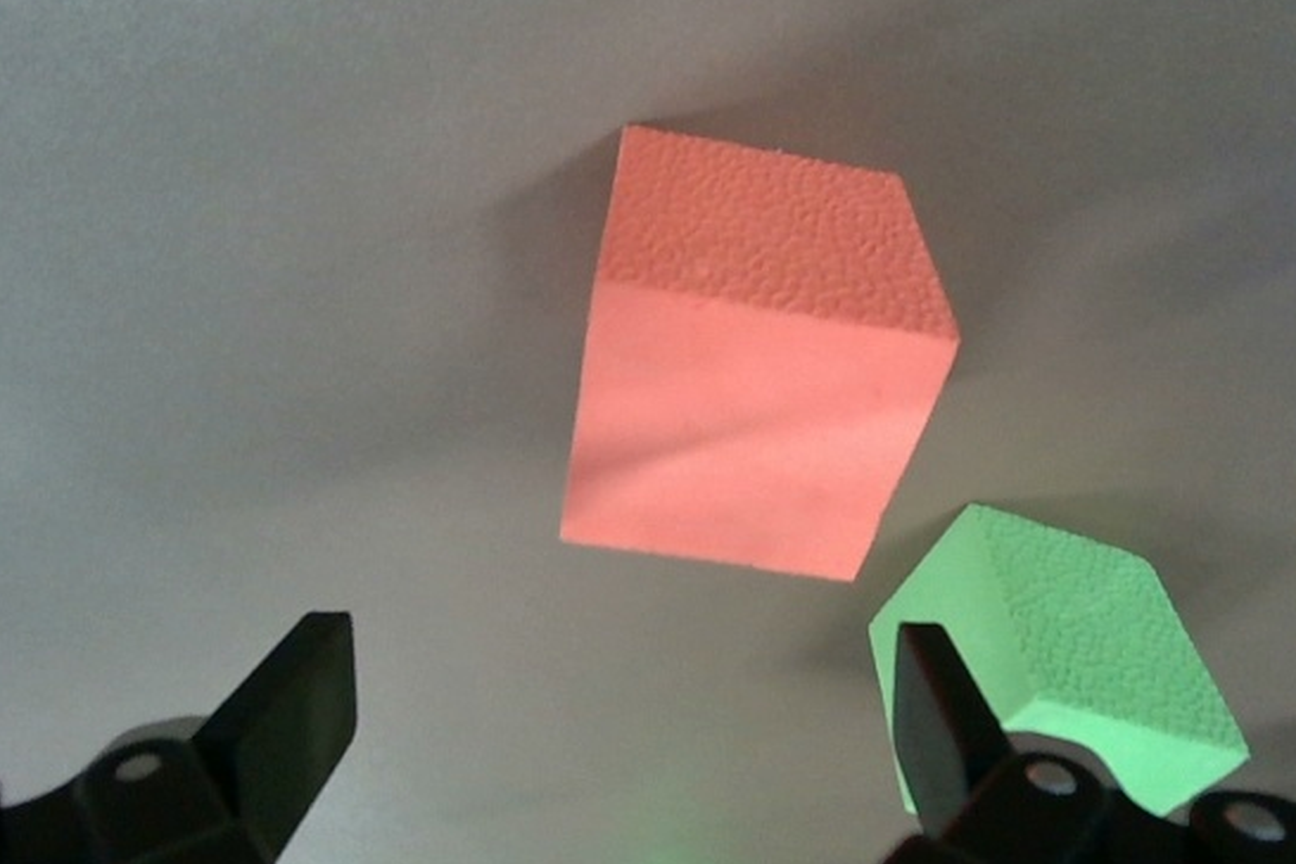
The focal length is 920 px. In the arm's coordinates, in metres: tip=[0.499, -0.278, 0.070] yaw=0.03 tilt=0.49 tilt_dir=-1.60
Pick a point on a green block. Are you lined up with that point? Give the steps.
Green block: at (1069, 634)
Spot straight below the gripper: (650, 390)
Offset right in the picture ≈ 0.104 m
Offset up in the picture ≈ -0.048 m
Picture right, in the arm's axes = (cos(yaw), sin(yaw)) = (cos(0.03), sin(0.03)) = (1.000, 0.030)
Picture up, in the arm's axes = (-sin(yaw), cos(yaw)) = (-0.030, 1.000)
Move = offset right × picture right + offset up × picture up = 0.104 × (1.000, 0.030) + (-0.048) × (-0.030, 1.000) = (0.105, -0.045) m
New position = tip + move = (0.499, -0.278) + (0.105, -0.045) = (0.604, -0.323) m
Distance to move = √(0.105² + (-0.045)²) = 0.114 m
Lined up (within 0.02 m)? 0.114 ≥ 0.02, so no
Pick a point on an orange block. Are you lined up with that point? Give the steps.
Orange block: at (774, 338)
Spot straight below the gripper: (650, 390)
Offset right in the picture ≈ 0.026 m
Offset up in the picture ≈ 0.057 m
Picture right, in the arm's axes = (cos(yaw), sin(yaw)) = (cos(0.03), sin(0.03)) = (1.000, 0.030)
Picture up, in the arm's axes = (-sin(yaw), cos(yaw)) = (-0.030, 1.000)
Move = offset right × picture right + offset up × picture up = 0.026 × (1.000, 0.030) + 0.057 × (-0.030, 1.000) = (0.024, 0.058) m
New position = tip + move = (0.499, -0.278) + (0.024, 0.058) = (0.523, -0.220) m
Distance to move = √(0.024² + 0.058²) = 0.063 m
Lined up (within 0.02 m)? 0.063 ≥ 0.02, so no
